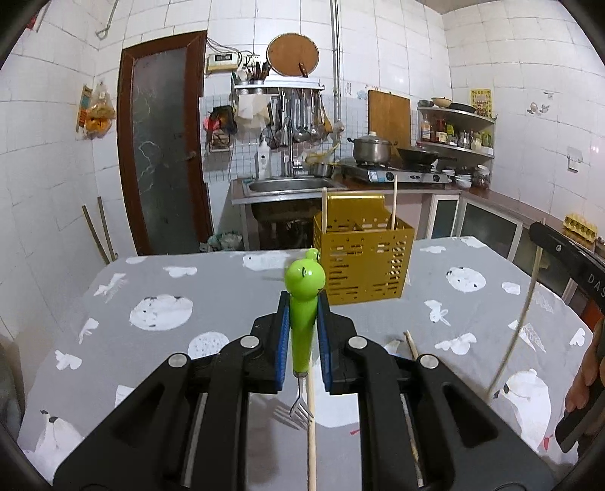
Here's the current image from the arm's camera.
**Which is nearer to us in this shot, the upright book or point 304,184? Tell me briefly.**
I can't answer that: there isn't an upright book in the photo.

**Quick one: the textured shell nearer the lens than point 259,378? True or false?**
I don't see the textured shell anywhere in the frame.

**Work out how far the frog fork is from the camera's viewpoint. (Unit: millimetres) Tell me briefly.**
The frog fork appears at a camera distance of 98 millimetres.

